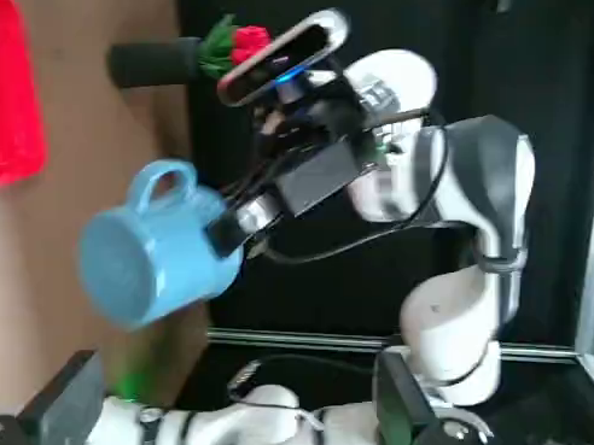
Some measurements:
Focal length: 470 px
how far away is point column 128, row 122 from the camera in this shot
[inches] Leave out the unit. 39.5
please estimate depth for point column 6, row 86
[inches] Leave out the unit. 25.6
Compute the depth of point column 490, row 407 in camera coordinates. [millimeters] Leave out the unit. 1206
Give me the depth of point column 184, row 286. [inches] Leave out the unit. 12.9
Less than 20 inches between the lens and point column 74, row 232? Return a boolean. false
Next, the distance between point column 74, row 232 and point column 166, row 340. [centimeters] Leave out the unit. 47.4
